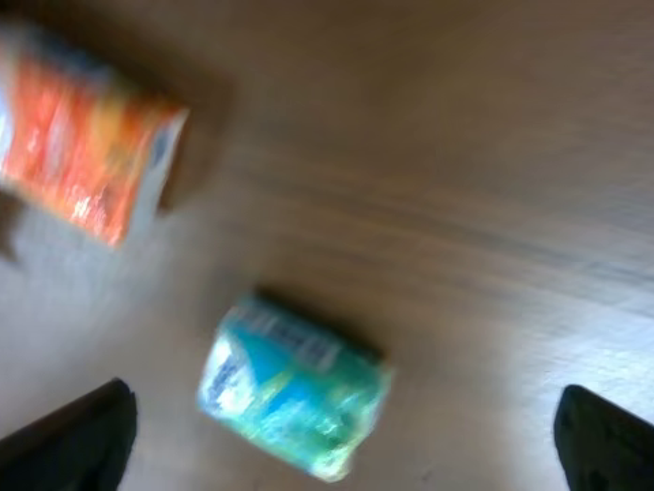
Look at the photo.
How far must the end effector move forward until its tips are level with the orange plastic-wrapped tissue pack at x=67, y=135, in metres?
0.085

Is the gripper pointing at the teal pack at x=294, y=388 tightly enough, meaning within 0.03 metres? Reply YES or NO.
NO

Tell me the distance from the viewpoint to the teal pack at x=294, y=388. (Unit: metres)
0.177

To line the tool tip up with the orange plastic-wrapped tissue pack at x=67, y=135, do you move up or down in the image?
up

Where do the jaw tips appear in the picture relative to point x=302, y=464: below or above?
above

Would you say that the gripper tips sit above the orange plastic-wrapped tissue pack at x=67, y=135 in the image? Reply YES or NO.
NO

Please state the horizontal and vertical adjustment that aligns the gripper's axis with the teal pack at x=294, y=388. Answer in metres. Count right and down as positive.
[-0.020, 0.055]

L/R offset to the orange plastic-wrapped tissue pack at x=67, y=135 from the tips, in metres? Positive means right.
-0.098

